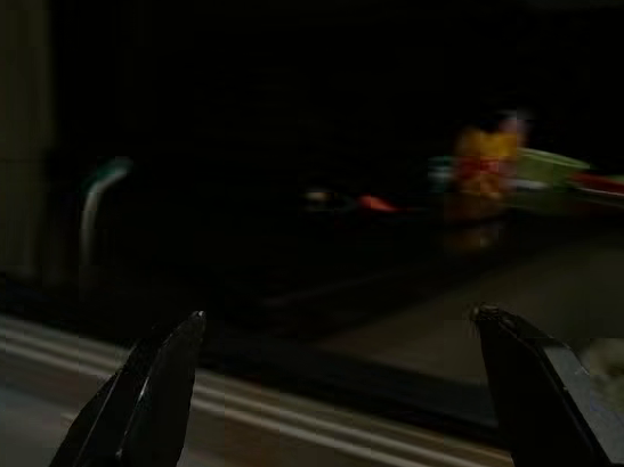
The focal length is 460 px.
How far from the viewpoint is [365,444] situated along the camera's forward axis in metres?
0.234

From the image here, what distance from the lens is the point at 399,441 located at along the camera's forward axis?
23.1 cm

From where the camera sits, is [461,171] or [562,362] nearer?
[562,362]

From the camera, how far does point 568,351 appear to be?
8.5 cm

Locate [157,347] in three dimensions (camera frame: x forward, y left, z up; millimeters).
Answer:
(86, 29, -22)

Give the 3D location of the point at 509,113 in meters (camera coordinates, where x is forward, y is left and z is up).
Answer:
(1.135, -0.479, 0.291)

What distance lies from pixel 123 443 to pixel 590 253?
45.17 inches

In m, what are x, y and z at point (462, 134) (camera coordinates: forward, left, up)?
(1.028, -0.332, 0.217)

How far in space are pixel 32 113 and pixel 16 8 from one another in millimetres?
178

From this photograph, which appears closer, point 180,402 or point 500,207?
point 180,402

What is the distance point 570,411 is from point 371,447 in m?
0.180

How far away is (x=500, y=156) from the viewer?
95.4 centimetres

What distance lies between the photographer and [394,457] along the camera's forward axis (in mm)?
228

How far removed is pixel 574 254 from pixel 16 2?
1146mm

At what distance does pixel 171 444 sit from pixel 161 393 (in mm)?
12

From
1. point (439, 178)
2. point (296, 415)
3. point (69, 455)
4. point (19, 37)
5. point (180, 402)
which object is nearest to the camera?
point (69, 455)

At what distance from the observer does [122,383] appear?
7.7cm

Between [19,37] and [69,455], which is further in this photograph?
[19,37]

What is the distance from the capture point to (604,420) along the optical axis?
7.1cm

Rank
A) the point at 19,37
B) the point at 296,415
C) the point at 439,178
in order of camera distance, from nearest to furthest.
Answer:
the point at 296,415 → the point at 19,37 → the point at 439,178

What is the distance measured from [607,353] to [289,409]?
1000 mm

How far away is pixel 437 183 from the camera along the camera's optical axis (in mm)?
1043

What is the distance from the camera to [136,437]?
7.0 cm
